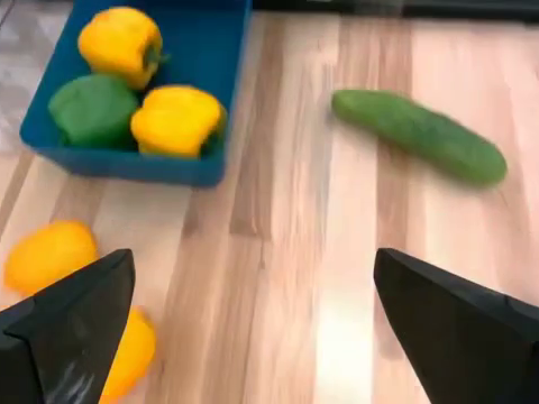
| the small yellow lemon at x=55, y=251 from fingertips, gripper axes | left: 6 in / down: 3 in / forward: 6 in |
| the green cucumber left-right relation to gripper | right |
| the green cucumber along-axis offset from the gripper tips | 9 in |
